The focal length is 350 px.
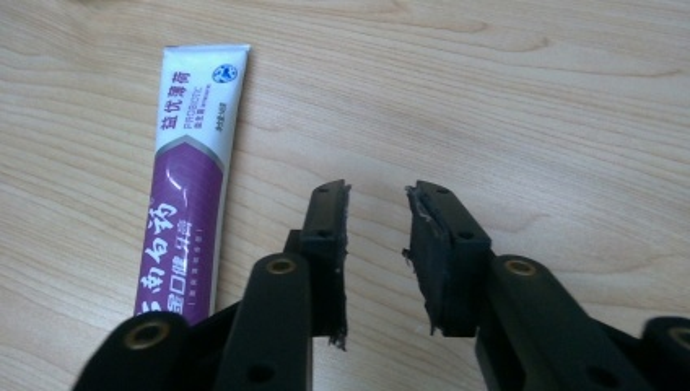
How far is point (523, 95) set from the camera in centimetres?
18.1

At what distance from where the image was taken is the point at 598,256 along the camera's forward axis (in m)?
0.157

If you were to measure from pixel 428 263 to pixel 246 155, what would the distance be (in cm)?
12.3

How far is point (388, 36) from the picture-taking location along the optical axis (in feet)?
0.645

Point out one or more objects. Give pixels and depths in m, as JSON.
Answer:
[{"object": "tube", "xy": [191, 188], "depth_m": 0.154}]

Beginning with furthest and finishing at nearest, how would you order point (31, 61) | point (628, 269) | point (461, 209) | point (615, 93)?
point (31, 61) → point (615, 93) → point (628, 269) → point (461, 209)

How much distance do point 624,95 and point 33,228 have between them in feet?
1.008

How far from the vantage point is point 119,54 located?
0.205m

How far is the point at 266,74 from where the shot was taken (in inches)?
7.66

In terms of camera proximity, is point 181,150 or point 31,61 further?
point 31,61

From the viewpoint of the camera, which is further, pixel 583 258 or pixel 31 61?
pixel 31 61

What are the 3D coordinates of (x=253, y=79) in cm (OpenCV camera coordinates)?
(-5.0, -6.5, 19.4)

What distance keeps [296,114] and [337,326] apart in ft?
0.427

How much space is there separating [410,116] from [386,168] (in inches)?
1.24

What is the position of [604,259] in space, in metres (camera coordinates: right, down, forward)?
(0.117, 0.028, 0.156)

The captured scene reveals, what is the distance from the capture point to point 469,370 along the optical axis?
0.147 meters

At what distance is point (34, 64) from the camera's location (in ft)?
0.678

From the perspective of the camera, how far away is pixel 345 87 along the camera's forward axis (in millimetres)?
189
